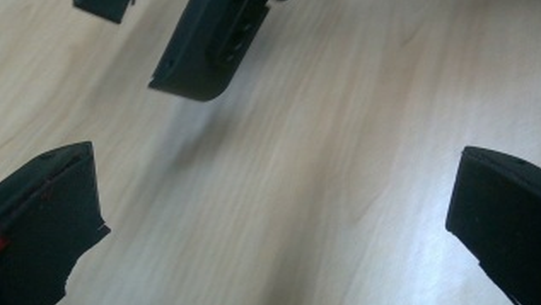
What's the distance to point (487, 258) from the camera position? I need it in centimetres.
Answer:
8.5 cm
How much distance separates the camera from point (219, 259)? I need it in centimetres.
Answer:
19.5 cm
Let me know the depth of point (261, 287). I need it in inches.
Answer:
7.5 in
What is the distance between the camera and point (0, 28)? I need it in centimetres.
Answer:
27.3 cm
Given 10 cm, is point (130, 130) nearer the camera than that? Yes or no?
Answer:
no
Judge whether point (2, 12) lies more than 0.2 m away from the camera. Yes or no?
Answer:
yes
